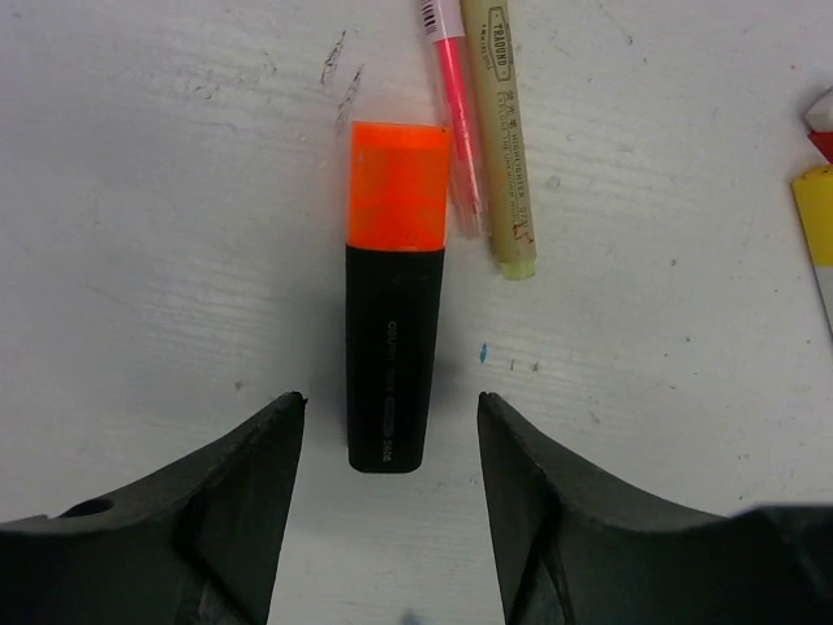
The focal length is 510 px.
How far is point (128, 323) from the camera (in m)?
0.151
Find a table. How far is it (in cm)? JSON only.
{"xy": [155, 197], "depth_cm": 14.1}
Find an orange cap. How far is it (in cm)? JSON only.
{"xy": [401, 182], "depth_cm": 13.1}
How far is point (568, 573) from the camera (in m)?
0.069
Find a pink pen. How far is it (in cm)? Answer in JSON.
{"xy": [454, 124], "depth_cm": 13.8}
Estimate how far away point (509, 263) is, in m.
0.150
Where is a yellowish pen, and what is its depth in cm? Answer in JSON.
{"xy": [501, 143], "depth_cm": 14.0}
